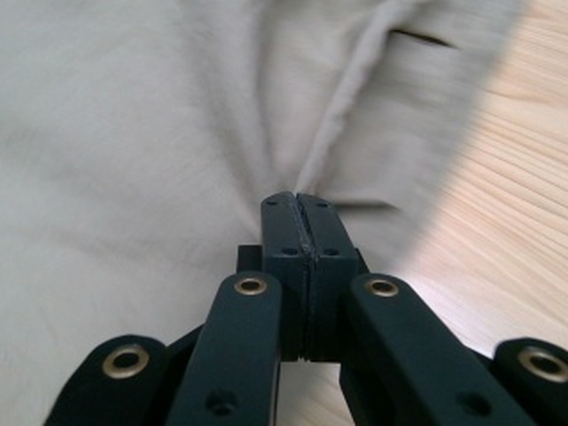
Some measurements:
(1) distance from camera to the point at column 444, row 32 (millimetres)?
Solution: 194 millimetres.
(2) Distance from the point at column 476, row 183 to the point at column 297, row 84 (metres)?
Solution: 0.085 metres.
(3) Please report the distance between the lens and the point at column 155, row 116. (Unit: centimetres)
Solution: 16.2 centimetres.
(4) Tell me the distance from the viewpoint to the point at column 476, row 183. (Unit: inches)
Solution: 6.0 inches.
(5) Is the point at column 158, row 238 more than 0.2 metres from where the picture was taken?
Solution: No.
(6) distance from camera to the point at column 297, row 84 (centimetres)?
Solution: 17.4 centimetres.
